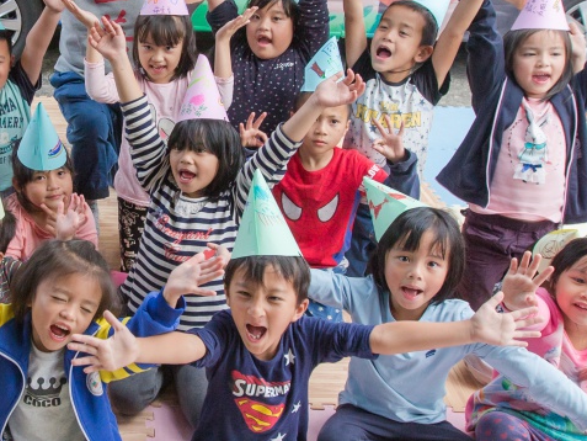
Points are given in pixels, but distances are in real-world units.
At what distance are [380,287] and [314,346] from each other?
13.8 inches

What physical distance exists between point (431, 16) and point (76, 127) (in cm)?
152

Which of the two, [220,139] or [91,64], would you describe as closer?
[220,139]

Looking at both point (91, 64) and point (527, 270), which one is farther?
point (91, 64)

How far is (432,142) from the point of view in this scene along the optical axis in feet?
15.4

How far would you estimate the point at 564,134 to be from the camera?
310cm

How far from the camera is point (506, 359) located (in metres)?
2.35

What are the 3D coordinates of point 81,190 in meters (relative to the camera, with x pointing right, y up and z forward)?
(-0.95, 0.14, 3.69)

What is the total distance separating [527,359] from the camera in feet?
7.65

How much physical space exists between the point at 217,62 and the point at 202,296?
98cm

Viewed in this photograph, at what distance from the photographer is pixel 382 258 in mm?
2405

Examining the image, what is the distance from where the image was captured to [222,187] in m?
2.69

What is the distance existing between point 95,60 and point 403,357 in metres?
1.54

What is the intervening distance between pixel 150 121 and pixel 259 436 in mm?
1059

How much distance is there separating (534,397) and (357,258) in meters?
1.10

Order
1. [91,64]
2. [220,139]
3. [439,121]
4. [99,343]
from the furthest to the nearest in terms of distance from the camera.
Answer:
[439,121] → [91,64] → [220,139] → [99,343]

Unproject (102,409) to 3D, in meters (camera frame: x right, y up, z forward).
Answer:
(-0.48, -0.47, 2.10)

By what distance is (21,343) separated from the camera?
2027mm

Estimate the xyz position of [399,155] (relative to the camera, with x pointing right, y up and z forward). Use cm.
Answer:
(37, 23, 303)

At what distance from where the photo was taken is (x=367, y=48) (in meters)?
3.34

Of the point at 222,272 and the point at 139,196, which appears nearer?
the point at 222,272

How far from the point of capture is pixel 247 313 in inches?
82.3

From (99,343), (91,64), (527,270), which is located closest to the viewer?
(99,343)
